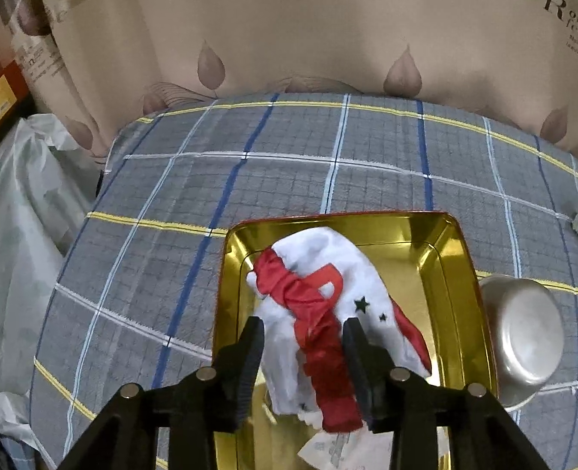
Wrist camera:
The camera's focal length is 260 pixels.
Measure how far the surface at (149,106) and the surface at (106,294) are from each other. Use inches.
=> Estimated: 14.4 inches.
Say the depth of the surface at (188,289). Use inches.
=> About 8.6 inches from the camera.
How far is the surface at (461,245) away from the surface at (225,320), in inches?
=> Roughly 6.8 inches.
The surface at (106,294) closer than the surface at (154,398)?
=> no
